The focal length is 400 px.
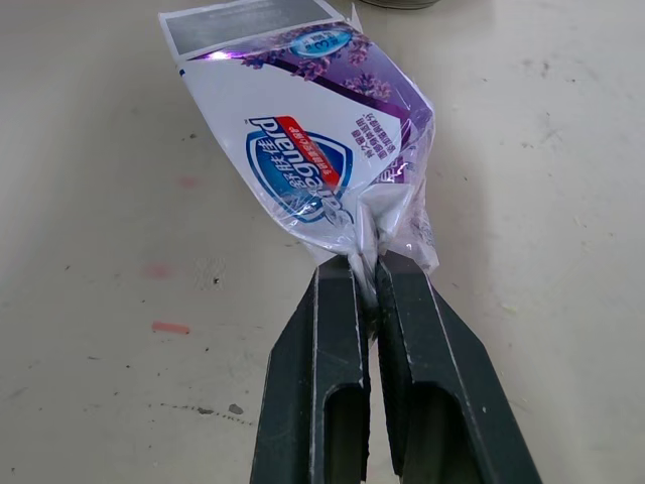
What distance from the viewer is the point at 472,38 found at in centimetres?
19.8

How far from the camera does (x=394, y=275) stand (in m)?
0.081

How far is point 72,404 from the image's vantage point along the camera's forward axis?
10.5cm

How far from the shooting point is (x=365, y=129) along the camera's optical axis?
0.382 feet

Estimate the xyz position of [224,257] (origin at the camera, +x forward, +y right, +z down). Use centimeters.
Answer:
(12.9, -3.3, 0.5)

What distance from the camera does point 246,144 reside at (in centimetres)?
11.6

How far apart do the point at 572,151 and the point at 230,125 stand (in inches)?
5.52

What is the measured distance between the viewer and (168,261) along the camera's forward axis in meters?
0.127

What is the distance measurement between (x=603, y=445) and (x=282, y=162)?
0.392 ft

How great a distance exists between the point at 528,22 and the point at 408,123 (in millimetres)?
149

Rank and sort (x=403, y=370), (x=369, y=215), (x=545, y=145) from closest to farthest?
(x=403, y=370) < (x=369, y=215) < (x=545, y=145)

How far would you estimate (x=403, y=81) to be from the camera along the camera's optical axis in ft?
0.413

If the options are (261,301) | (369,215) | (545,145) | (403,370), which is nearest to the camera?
(403,370)

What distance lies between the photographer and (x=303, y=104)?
0.396 ft

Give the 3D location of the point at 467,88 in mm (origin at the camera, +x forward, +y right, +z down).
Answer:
(179, 65, -70)

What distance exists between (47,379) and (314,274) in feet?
0.271

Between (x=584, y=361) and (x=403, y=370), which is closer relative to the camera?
(x=403, y=370)

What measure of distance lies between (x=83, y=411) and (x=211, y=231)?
6.3 cm

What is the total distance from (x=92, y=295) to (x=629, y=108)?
23.4cm

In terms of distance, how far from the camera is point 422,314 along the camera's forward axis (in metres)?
0.068

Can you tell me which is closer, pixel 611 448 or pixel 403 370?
pixel 403 370

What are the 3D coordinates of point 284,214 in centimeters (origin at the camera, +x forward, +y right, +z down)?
(10.8, -1.1, -0.8)

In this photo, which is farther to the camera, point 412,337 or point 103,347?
point 103,347
